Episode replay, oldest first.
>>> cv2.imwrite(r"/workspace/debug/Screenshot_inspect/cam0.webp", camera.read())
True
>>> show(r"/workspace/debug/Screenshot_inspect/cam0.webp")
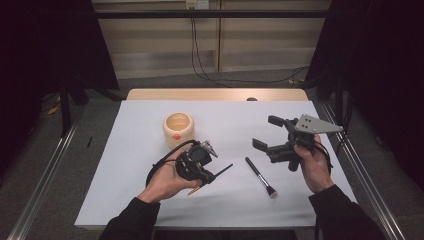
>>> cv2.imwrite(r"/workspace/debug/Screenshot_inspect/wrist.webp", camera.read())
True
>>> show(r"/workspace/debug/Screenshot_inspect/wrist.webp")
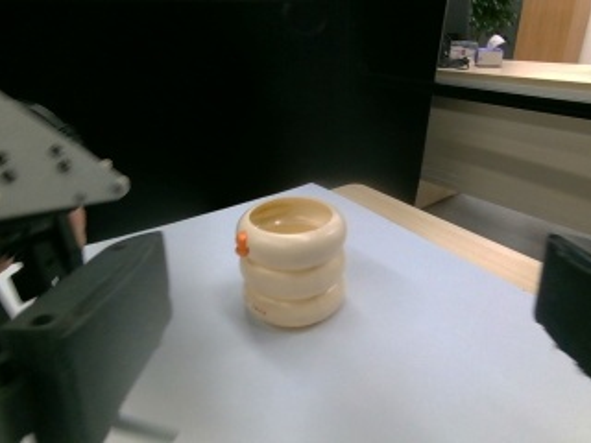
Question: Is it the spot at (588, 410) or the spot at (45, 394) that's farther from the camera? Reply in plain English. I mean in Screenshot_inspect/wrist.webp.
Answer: Ranking the spot at (588, 410) and the spot at (45, 394) by depth, the farther comes out as the spot at (588, 410).

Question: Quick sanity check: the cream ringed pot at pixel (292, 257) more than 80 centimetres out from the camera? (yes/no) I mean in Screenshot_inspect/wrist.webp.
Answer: no

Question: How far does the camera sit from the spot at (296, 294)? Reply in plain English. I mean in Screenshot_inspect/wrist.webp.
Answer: Along the camera's viewing axis, the spot at (296, 294) is 35.5 centimetres out.

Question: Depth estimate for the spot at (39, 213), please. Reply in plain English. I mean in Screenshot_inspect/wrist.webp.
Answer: As far as I can tell, the spot at (39, 213) is 16.9 centimetres from the camera.

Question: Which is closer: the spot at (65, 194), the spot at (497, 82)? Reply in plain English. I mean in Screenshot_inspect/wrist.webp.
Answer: Of the spot at (65, 194) and the spot at (497, 82), the shallower in depth is the spot at (65, 194).

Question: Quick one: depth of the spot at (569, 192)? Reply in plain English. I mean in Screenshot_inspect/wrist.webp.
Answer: The distance from the camera to the spot at (569, 192) is 130.2 centimetres.

